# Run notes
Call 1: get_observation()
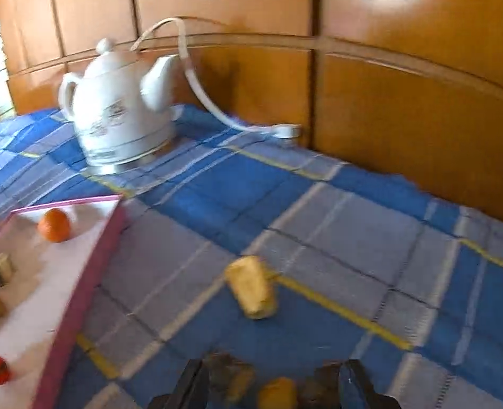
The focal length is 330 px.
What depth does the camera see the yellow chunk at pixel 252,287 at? The depth of the yellow chunk at pixel 252,287 is 9.5 in.
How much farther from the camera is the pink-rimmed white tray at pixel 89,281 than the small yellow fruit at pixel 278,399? Behind the small yellow fruit at pixel 278,399, at a greater camera distance, sits the pink-rimmed white tray at pixel 89,281, by 3.6 in.
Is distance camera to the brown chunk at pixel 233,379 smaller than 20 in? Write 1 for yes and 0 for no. 1
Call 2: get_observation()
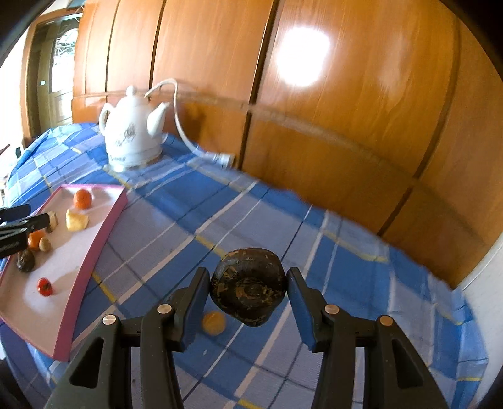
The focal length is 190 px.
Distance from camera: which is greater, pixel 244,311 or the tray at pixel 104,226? Seen from the camera, of pixel 244,311 and the tray at pixel 104,226 the further one is the tray at pixel 104,226.
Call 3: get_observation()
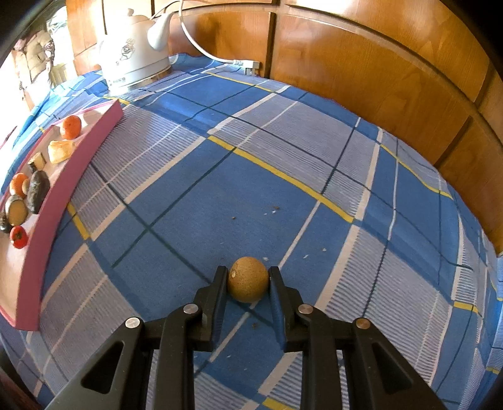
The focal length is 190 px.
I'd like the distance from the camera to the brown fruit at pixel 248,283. The brown fruit at pixel 248,283 has a depth from the camera of 4.2 in.
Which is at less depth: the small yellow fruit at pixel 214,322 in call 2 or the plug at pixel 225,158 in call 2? In the depth comparison of the small yellow fruit at pixel 214,322 in call 2 and the plug at pixel 225,158 in call 2, the closer one is the small yellow fruit.
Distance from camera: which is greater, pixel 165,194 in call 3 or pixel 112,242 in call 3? Of the two, pixel 165,194 in call 3 and pixel 112,242 in call 3, the farther is pixel 165,194 in call 3.
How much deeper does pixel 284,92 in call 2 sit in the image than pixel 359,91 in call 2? Relative to pixel 359,91 in call 2, pixel 284,92 in call 2 is further back by 2.9 in.
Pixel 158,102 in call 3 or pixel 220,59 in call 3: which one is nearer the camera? Of pixel 158,102 in call 3 and pixel 220,59 in call 3, the one in front from the camera's view is pixel 158,102 in call 3.
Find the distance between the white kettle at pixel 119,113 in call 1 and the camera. The depth of the white kettle at pixel 119,113 in call 1 is 16.1 in.
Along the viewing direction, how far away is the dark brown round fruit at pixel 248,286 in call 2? The distance from the camera to the dark brown round fruit at pixel 248,286 in call 2 is 4.3 in.
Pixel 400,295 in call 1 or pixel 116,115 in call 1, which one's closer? Between pixel 400,295 in call 1 and pixel 116,115 in call 1, the nearer to the camera turns out to be pixel 400,295 in call 1.
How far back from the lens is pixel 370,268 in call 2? Along the camera's viewing axis, pixel 370,268 in call 2 is 11.8 in out.
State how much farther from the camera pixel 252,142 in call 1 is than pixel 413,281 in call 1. Pixel 252,142 in call 1 is farther from the camera than pixel 413,281 in call 1 by 8.6 in.
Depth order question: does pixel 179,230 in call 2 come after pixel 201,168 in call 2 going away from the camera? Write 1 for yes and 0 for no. 0
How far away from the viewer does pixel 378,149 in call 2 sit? In camera coordinates, pixel 378,149 in call 2 has a depth of 11.6 in.
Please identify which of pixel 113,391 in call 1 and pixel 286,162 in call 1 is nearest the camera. Looking at pixel 113,391 in call 1 and pixel 286,162 in call 1, the camera sits closer to pixel 113,391 in call 1.
